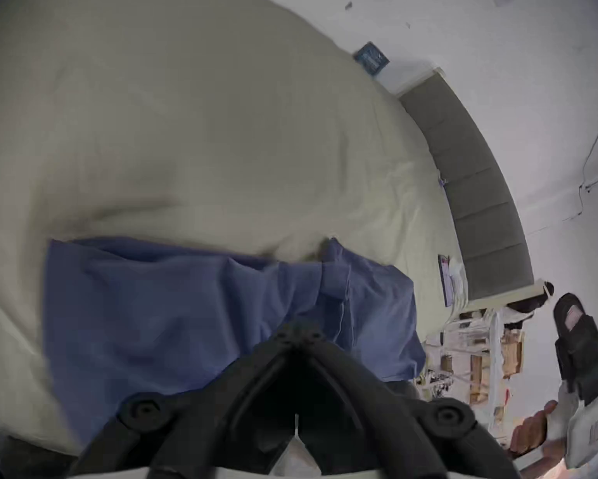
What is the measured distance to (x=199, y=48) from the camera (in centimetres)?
19.8

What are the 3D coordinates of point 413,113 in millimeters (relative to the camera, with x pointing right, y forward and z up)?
(587, 904, 640)

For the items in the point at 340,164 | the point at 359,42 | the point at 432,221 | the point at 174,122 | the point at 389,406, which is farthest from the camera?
the point at 359,42

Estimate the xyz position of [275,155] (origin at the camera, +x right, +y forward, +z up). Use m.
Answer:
(-0.027, 0.237, 0.095)

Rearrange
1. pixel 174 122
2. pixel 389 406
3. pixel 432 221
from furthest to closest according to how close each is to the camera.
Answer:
pixel 432 221 > pixel 174 122 > pixel 389 406

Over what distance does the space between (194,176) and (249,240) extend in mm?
75

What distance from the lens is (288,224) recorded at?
0.759 ft

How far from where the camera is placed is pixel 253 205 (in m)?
0.203

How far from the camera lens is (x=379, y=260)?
1.106ft

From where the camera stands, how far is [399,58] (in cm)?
81.8

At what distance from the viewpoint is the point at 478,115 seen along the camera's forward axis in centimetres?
111.6

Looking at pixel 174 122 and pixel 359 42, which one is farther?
pixel 359 42

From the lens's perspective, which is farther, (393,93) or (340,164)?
(393,93)

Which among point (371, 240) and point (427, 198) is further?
point (427, 198)

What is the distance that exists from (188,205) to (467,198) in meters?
0.933

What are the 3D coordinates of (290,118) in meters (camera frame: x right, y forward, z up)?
(-0.013, 0.275, 0.167)

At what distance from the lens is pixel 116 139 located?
0.123 m

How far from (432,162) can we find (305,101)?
0.718m

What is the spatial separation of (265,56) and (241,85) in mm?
128

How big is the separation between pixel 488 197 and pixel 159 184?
0.976 metres

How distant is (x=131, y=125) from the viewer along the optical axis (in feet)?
0.436

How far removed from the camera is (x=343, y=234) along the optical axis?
28.9 cm

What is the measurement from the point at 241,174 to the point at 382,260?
25.9 centimetres
